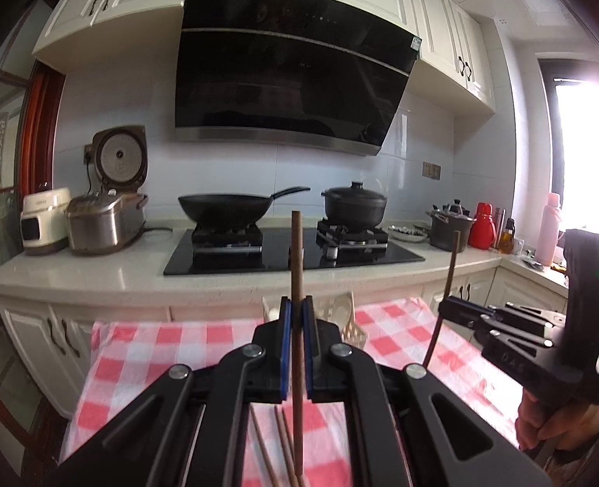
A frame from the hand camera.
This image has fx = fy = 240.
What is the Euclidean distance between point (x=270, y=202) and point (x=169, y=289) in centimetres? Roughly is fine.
Roughly 41 cm in a straight line.
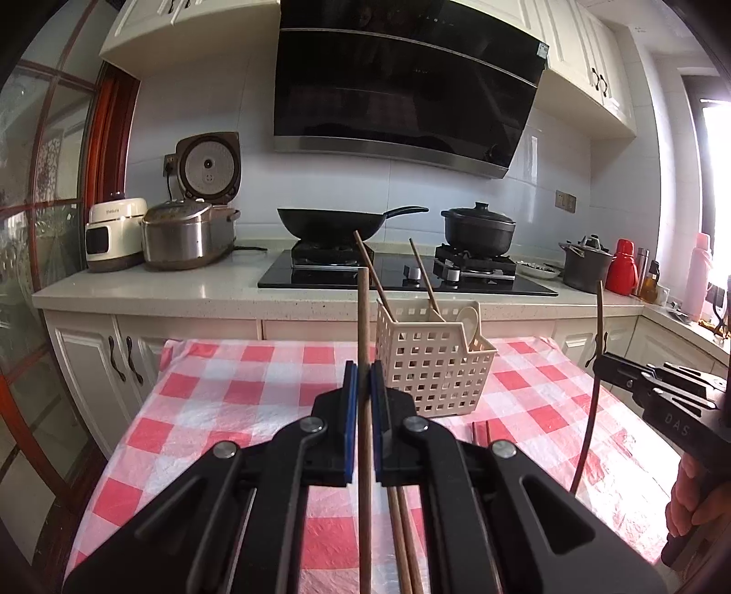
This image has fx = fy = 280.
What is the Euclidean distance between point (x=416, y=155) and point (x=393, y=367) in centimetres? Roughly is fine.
Roughly 87 cm in a straight line.
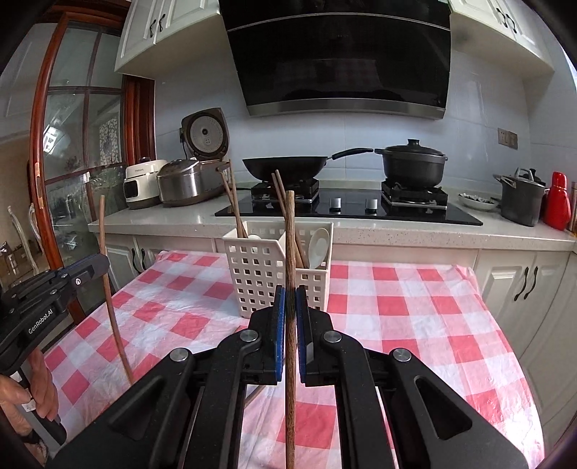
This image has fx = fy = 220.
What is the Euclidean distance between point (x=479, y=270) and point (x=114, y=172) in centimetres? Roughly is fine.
Roughly 198 cm in a straight line.
